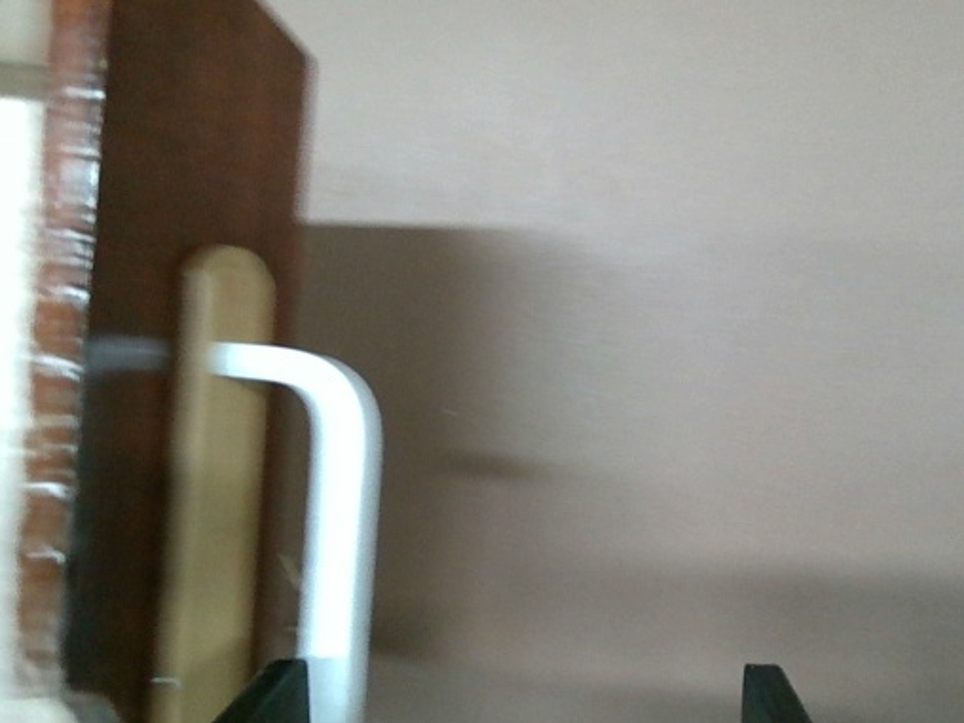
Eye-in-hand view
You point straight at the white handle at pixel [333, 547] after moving 3.9 centimetres to the left and 3.4 centimetres up.
